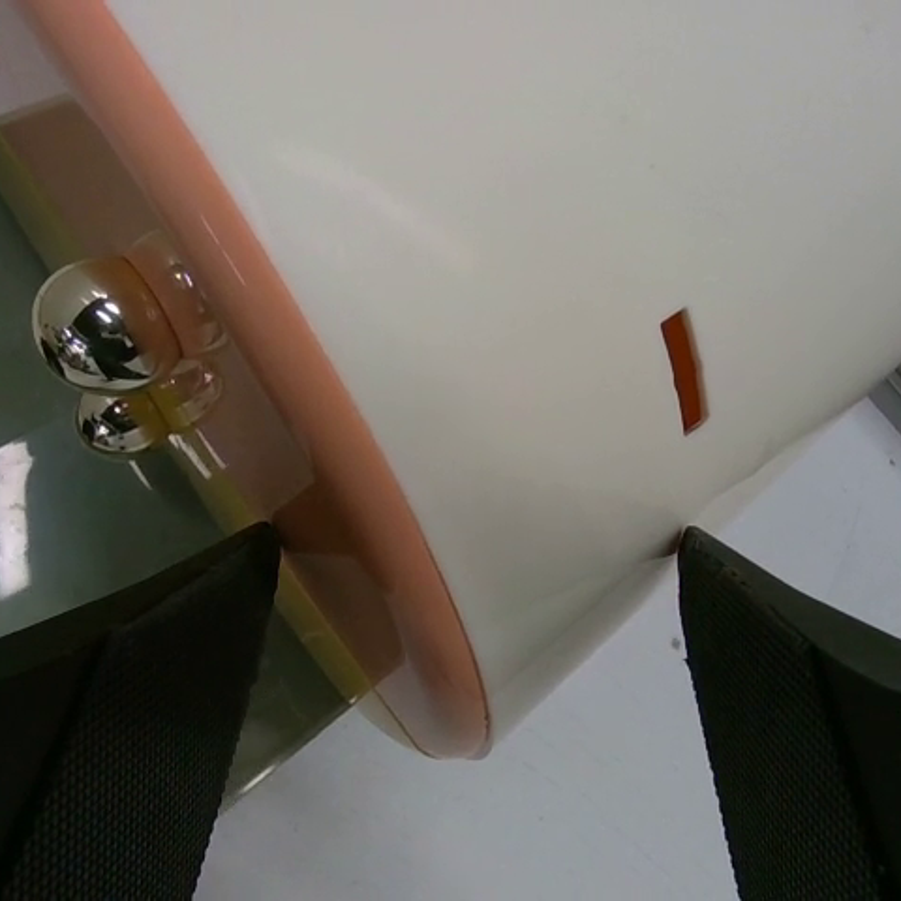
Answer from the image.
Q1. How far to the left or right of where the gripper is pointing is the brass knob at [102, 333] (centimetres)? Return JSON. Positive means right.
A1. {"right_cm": -5.7}

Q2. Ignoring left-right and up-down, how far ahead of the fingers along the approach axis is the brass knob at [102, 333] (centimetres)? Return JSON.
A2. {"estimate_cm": 0.5}

